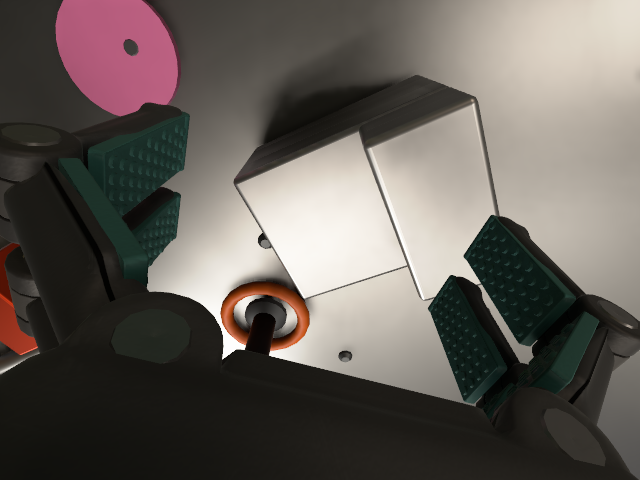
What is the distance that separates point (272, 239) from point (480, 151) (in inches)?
7.01

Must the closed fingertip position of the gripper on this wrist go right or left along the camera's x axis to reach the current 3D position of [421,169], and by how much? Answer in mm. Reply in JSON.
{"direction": "right", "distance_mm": 61}

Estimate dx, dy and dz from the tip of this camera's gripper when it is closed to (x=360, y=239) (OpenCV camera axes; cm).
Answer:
(3.3, 0.5, 16.4)

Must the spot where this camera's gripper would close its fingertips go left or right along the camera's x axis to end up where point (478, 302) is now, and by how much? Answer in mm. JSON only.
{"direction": "right", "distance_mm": 57}

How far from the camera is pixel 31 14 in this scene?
0.30 meters

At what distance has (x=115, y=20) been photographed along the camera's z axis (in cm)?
29.3

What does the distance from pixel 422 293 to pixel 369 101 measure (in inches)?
6.89

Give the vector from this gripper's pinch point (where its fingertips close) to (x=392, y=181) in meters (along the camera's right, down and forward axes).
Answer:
(0.044, -0.032, 0.083)

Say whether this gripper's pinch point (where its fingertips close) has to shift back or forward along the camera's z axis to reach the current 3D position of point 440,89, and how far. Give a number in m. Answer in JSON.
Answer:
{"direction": "forward", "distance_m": 0.102}

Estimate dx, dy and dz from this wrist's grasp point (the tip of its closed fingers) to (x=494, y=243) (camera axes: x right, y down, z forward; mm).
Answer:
(59, 7, -12)

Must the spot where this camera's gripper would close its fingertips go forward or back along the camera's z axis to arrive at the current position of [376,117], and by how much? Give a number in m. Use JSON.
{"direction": "forward", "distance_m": 0.113}

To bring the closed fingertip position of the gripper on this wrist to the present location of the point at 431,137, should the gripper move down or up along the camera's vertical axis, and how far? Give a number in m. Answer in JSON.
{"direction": "up", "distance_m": 0.056}

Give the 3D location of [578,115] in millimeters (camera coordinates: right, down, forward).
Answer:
(257, -124, 328)

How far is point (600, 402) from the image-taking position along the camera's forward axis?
63 mm

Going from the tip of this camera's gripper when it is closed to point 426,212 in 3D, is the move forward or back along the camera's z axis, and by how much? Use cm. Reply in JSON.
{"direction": "forward", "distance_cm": 9.4}

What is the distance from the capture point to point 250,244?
0.42m

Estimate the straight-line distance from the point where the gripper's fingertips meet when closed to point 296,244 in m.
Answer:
0.17

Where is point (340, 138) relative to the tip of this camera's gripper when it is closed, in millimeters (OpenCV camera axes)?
(13, -71, 120)

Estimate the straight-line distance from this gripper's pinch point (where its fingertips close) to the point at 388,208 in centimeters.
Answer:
10.6
